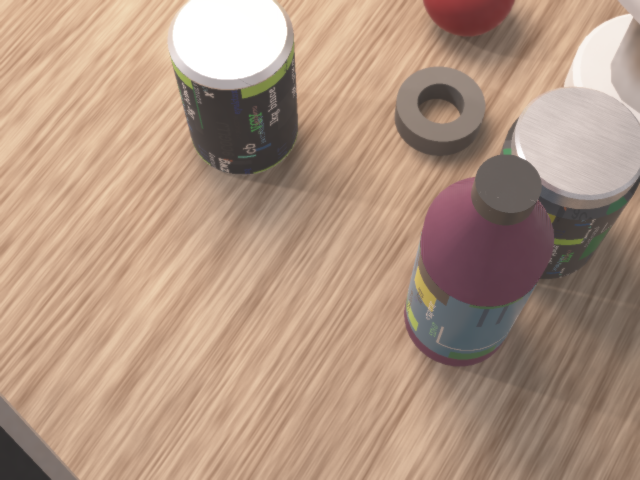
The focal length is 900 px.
<question>I need the width of the roll of tape. [centimeters] Leave out the unit.</question>
<answer>5.9</answer>
<question>Give me the range from the camera to the jar. [centimeters] Leave out the unit.</question>
<answer>48.4</answer>
